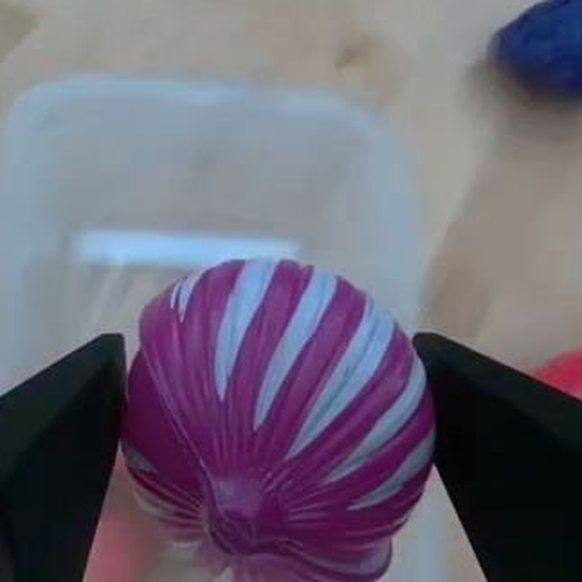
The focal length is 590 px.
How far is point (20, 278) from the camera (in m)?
0.203
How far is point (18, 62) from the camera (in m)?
0.228
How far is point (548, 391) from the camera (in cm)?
7.9
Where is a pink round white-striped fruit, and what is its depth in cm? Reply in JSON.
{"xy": [271, 409], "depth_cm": 8.3}
